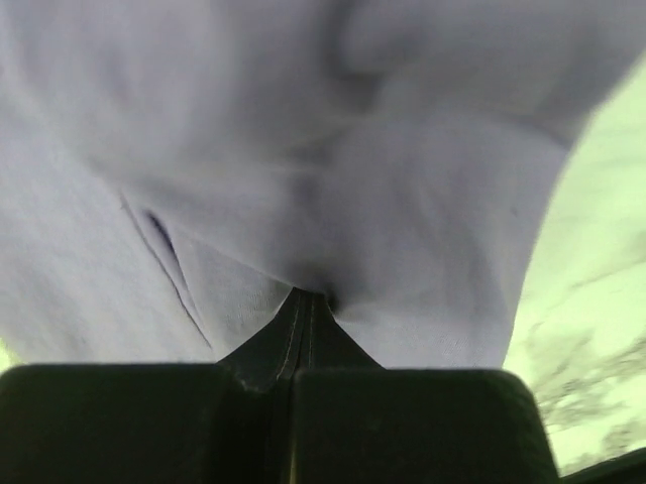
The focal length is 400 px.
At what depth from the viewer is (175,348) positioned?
0.650 feet

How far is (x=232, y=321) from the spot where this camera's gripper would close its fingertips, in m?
0.043

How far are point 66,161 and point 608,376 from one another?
0.223 metres

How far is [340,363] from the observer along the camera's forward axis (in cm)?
8.0

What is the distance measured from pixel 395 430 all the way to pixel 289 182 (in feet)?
0.333

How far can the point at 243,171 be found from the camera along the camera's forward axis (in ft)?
0.411

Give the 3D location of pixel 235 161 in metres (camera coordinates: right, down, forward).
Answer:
(-0.028, -0.026, 0.122)

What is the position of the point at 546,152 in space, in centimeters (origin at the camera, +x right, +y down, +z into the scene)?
(5.8, -2.5, 10.2)

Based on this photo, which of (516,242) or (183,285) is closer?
(516,242)

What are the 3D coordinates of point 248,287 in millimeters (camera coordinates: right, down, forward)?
(-30, 16, 156)

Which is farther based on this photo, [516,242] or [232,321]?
[232,321]

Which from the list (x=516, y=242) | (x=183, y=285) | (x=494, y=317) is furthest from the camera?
(x=183, y=285)

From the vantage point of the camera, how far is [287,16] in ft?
0.301

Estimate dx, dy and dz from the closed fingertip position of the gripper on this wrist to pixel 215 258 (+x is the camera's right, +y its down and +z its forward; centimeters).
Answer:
(-3.6, -1.4, 0.1)

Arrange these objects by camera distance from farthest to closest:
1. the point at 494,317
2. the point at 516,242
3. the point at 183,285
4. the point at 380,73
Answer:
the point at 183,285
the point at 494,317
the point at 516,242
the point at 380,73

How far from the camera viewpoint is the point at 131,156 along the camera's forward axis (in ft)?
0.424

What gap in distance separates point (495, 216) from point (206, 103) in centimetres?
9.0

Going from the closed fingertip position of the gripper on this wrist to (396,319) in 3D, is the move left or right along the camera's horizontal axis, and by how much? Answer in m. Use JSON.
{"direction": "right", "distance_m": 0.034}

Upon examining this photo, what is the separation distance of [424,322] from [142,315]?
5.15 inches

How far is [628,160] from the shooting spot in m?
0.099

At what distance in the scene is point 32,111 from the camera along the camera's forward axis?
0.414 feet

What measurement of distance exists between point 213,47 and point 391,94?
0.154 feet

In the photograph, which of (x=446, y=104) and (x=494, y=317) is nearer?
(x=446, y=104)

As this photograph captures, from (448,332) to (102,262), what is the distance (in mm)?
149

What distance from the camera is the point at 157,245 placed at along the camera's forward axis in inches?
6.10

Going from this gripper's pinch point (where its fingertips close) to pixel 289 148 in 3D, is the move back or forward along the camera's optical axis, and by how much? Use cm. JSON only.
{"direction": "back", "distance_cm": 3.3}

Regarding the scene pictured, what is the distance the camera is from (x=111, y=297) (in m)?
0.184
